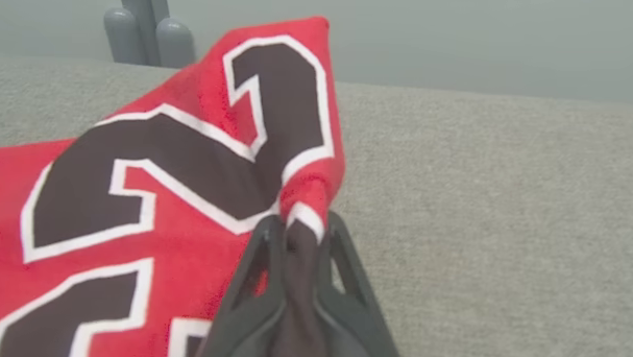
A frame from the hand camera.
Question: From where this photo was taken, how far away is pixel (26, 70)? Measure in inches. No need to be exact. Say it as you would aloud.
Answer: Twelve inches.

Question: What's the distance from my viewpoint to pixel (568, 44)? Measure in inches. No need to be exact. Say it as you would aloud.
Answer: Twenty inches.

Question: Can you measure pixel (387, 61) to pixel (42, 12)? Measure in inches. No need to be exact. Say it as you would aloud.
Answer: Sixteen inches.

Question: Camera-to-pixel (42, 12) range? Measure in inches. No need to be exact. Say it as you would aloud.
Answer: Twenty-two inches.

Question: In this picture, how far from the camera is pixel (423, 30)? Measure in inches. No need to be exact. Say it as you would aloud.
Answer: Twenty-one inches.

